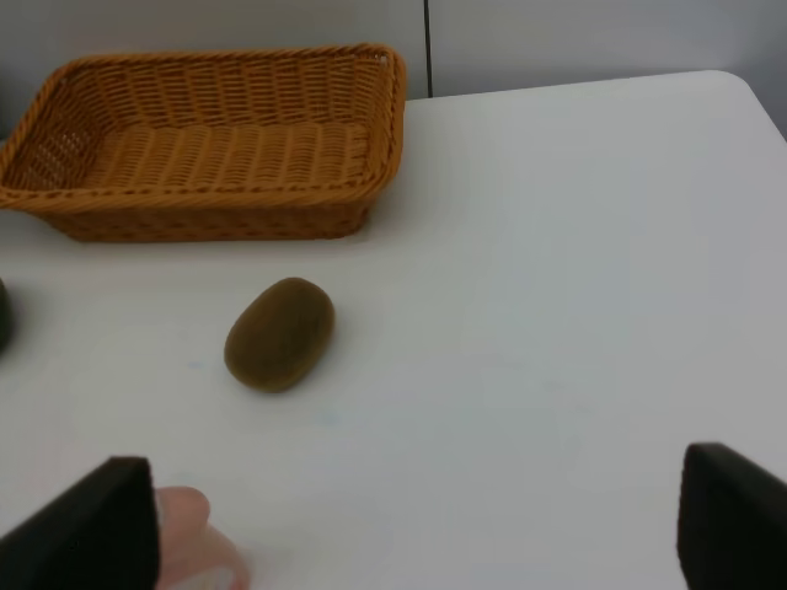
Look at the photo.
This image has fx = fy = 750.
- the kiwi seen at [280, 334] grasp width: 78 mm
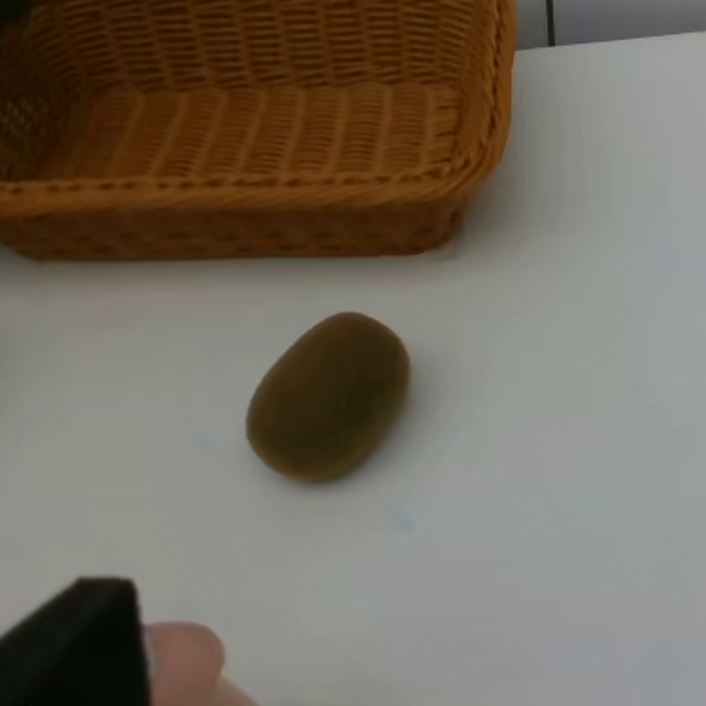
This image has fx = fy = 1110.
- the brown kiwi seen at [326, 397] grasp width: 80 mm
